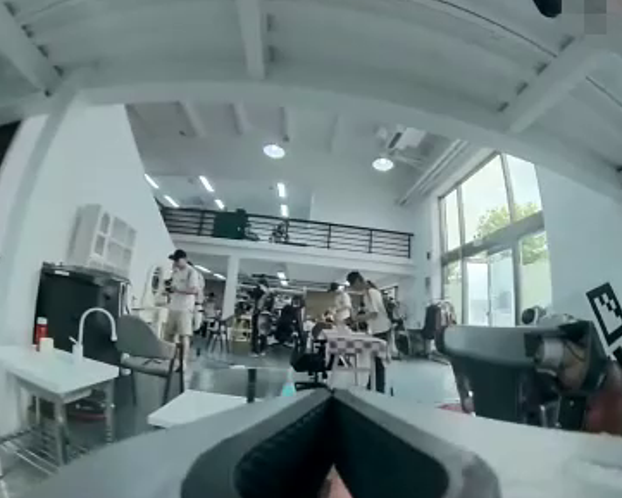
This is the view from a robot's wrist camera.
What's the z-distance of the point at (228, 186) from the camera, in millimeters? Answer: ~7152 mm.
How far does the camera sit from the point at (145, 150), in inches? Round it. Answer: ~257 in.
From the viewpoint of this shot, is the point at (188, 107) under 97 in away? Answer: No.
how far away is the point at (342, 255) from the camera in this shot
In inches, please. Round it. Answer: ~266 in.
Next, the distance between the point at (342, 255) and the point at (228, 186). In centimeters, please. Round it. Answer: ~375 cm.
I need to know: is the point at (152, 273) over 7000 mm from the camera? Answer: No.
